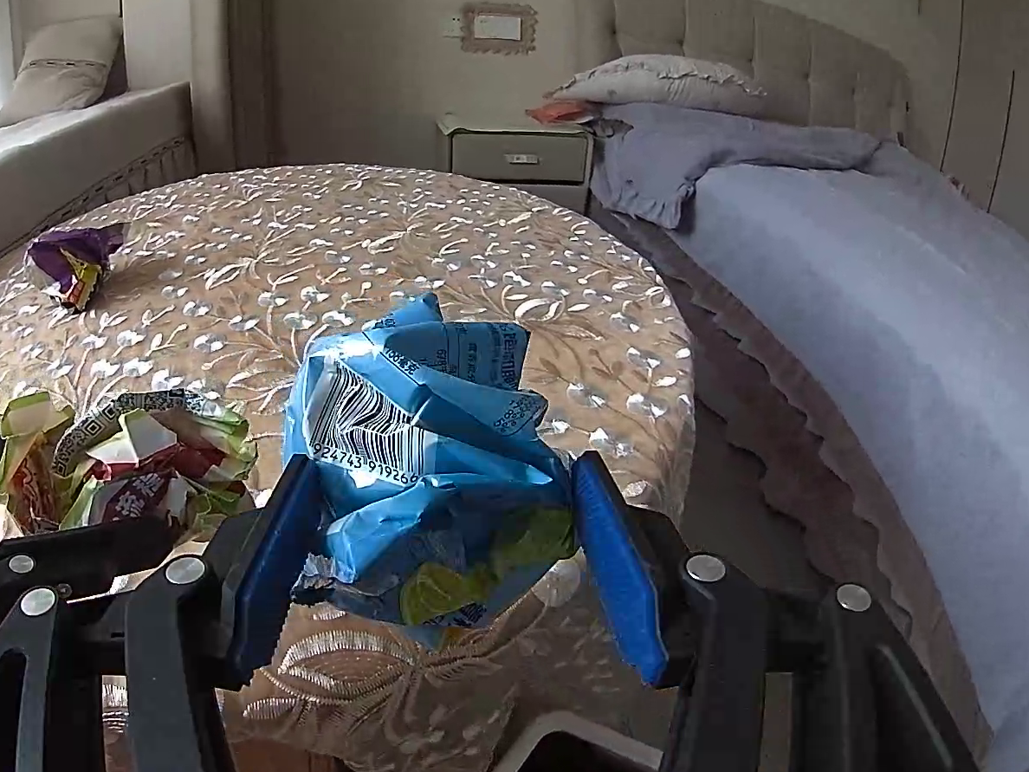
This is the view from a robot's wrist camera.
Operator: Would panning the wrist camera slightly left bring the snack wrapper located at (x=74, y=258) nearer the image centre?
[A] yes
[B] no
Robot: [A]
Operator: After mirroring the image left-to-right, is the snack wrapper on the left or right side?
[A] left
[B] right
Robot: [B]
